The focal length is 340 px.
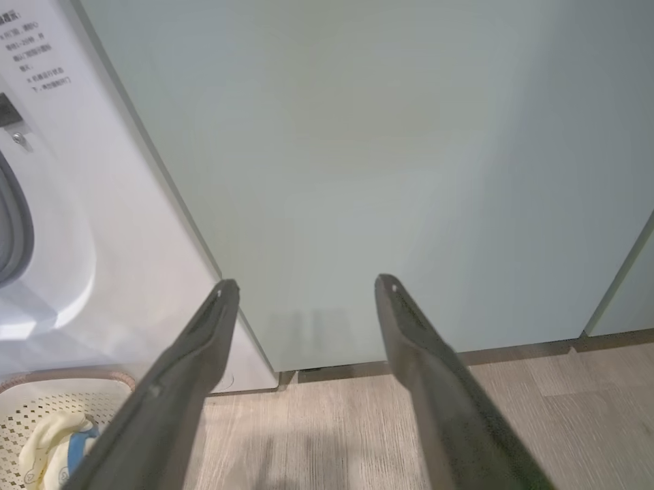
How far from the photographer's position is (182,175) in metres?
0.255

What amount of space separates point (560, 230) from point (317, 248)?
22.8cm

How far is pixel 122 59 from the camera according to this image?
0.197 m

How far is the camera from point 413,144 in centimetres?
25.0

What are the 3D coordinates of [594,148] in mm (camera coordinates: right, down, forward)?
(207, -75, 263)

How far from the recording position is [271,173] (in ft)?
0.848

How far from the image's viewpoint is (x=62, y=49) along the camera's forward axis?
190 mm

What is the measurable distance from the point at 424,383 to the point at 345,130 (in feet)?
0.651

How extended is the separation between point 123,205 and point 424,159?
9.77 inches

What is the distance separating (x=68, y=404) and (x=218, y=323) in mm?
592

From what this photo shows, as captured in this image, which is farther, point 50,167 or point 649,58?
point 50,167

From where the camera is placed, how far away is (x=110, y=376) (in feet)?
1.440

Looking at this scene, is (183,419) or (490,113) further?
(490,113)

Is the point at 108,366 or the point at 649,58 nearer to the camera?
the point at 649,58

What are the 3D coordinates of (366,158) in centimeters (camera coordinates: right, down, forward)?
(3.0, -6.6, 25.5)

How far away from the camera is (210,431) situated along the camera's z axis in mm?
510

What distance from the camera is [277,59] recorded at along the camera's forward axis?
0.205m
